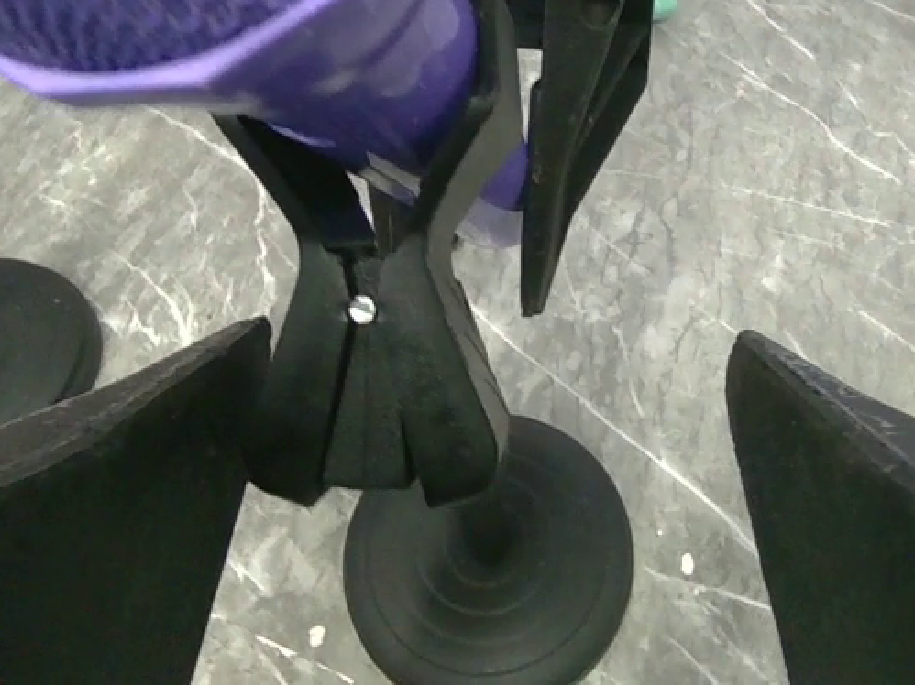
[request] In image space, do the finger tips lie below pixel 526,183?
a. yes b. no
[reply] a.
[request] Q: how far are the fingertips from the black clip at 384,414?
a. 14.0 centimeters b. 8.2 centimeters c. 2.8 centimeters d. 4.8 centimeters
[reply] c.
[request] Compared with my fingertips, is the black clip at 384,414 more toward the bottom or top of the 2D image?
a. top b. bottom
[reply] b.
